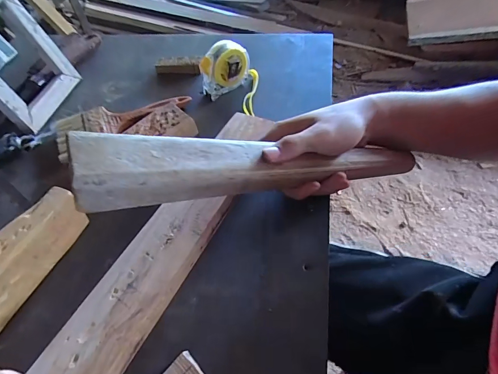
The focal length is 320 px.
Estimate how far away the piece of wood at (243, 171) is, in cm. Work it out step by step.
Edge pixels: (71, 171), (409, 171)
Physical size ≈ 31.5 cm
Size in pixels = 409 - 71 = 338 px
Distance = focal length × physical size / size in pixels = 320 × 31.5 / 338 = 29.8 cm
